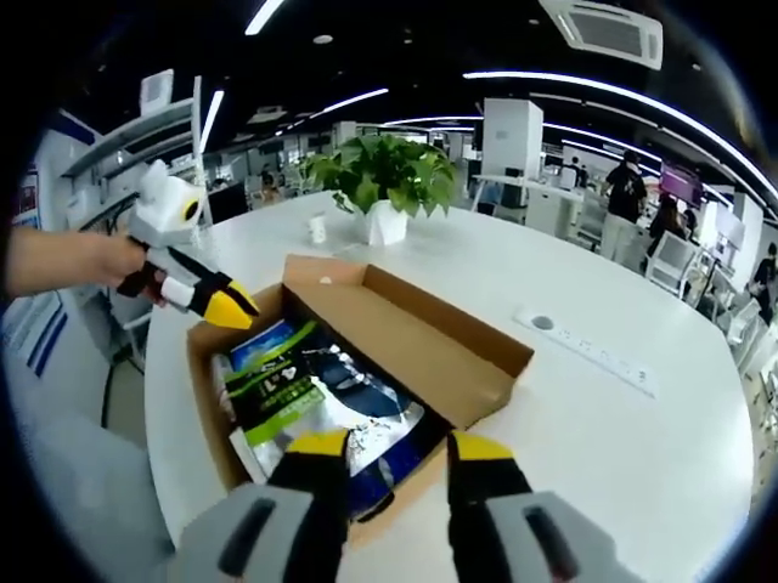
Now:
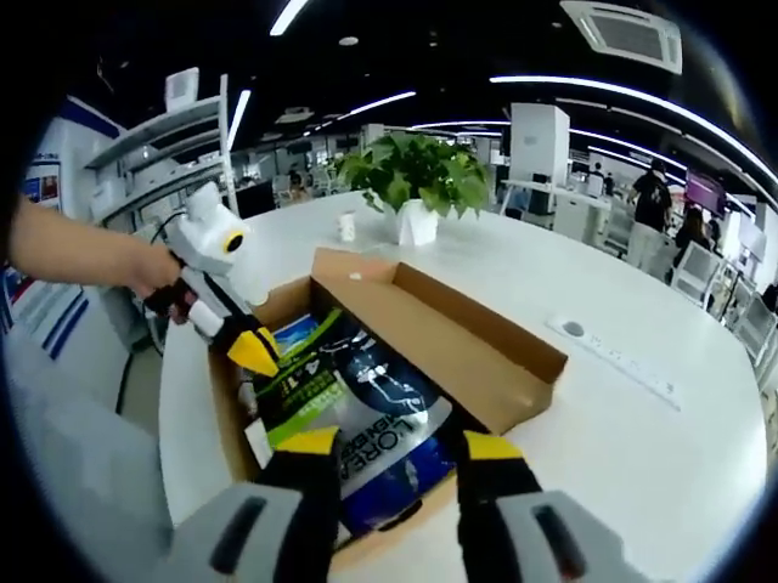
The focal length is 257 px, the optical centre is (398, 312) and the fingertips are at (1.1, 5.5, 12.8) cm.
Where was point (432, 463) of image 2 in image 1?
[403, 459]
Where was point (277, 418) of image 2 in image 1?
[256, 419]
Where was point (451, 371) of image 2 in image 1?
[420, 370]
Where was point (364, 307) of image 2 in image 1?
[334, 312]
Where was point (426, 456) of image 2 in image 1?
[395, 451]
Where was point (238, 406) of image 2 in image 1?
[221, 414]
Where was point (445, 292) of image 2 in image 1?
[413, 292]
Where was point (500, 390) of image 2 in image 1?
[468, 386]
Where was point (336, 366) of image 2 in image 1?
[313, 372]
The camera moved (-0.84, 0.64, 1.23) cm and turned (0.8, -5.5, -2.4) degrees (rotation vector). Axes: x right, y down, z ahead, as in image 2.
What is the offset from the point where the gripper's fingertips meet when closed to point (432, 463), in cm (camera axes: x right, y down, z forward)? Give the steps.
Same point in image 1: (403, 459)
Lens distortion: too large to triangulate
Depth by eye ≈ 13.3 cm
Right of the camera ≈ 2.0 cm
Down from the camera ≈ 9.0 cm
From the fingertips = (right, down, depth) - fingertips = (2.0, 9.0, 13.3) - (1.1, 5.5, 12.8) = (0.9, 3.5, 0.5) cm
Is that point where the fingertips would close? no
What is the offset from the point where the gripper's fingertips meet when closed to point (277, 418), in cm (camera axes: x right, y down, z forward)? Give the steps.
Same point in image 1: (256, 419)
Lens distortion: too large to triangulate
Depth by eye ≈ 16.6 cm
Right of the camera ≈ -9.1 cm
Down from the camera ≈ 8.0 cm
From the fingertips = (right, down, depth) - fingertips = (-9.1, 8.0, 16.6) - (1.1, 5.5, 12.8) = (-10.2, 2.5, 3.8) cm
Is that point where the fingertips would close? no
